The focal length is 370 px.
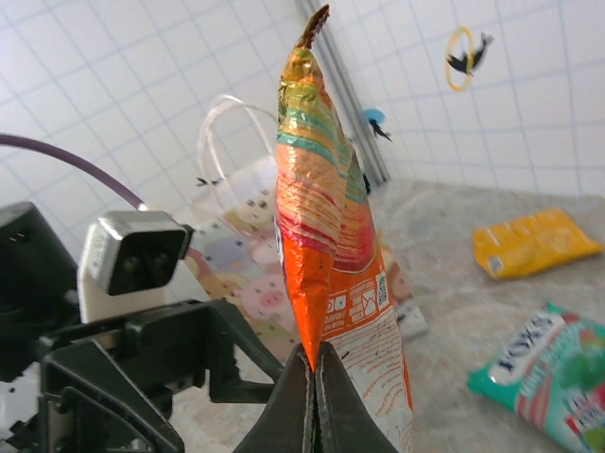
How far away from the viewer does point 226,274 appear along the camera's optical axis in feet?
1.252

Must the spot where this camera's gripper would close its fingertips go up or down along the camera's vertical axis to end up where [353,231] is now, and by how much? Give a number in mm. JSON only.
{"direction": "up", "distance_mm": 33}

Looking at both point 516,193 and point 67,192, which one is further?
point 67,192

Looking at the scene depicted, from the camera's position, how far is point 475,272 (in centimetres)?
52.2

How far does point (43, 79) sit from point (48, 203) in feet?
0.726

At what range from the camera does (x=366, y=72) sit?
0.829 meters

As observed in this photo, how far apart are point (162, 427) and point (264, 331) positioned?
27.1 cm

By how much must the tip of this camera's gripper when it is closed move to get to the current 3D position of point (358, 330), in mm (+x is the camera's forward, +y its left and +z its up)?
(19, -14, 3)

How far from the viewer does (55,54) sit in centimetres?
64.9

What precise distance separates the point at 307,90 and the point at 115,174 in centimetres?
73.8

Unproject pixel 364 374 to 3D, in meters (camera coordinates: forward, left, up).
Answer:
(0.114, -0.018, -0.045)

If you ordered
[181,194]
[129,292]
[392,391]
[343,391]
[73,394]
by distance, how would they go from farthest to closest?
[181,194]
[129,292]
[73,394]
[392,391]
[343,391]

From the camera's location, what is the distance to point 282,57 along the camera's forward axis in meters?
0.836

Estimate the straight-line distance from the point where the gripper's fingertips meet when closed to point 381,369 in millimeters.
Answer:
35

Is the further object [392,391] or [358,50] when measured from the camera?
[358,50]

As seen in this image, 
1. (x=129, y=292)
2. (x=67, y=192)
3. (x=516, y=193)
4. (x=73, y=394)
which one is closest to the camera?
(x=73, y=394)

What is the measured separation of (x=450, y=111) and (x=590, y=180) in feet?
0.855

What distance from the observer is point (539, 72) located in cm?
52.7

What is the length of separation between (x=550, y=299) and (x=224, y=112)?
682 millimetres

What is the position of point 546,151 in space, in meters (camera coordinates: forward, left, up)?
(0.586, -0.385, 0.121)

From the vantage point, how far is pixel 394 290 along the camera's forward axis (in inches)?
17.27

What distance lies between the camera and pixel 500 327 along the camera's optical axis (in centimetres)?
42.6

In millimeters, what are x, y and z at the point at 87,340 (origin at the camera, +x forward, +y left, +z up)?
(181, 108, -56)

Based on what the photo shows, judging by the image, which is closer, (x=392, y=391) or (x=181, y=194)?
(x=392, y=391)

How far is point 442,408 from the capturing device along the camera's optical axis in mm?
377

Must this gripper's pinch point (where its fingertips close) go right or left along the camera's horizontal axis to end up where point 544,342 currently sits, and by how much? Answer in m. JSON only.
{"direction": "right", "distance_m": 0.226}

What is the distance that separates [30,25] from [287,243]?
0.793 metres
